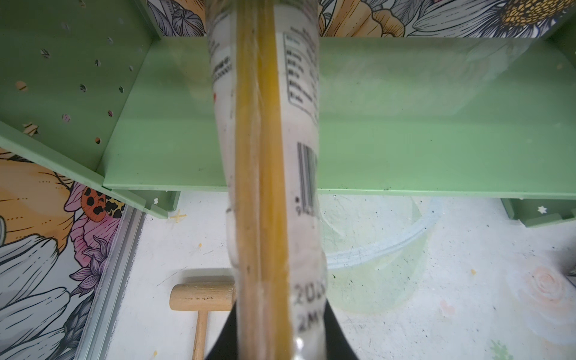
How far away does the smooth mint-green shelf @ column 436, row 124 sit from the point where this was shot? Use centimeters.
20.0 cm.
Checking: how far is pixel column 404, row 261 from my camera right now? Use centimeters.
26.6 cm.
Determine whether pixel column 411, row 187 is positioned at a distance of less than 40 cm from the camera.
Yes.
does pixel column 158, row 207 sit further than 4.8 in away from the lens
Yes.
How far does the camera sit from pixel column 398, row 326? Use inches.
9.3 in.
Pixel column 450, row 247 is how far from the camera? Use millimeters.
271 mm.
